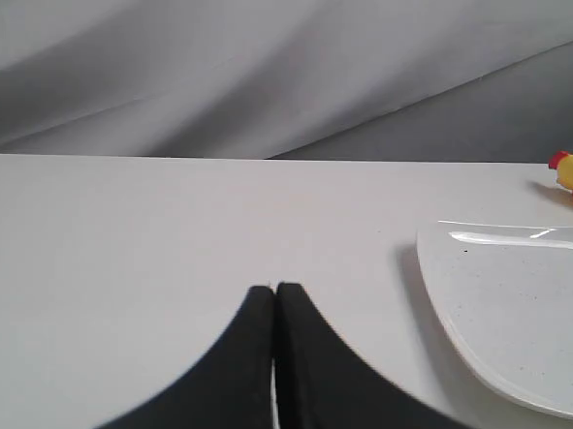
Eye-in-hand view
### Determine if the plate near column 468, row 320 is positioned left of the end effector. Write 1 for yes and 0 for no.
0

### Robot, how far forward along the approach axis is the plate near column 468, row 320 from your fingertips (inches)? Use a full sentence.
Measured along the approach axis, the fingertips are short of the plate near column 468, row 320 by 8.3 in.

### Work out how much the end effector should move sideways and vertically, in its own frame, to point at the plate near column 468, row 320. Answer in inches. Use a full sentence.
To line the gripper up with the plate near column 468, row 320 in its own frame, it should move 5.8 in right and 5.2 in down.

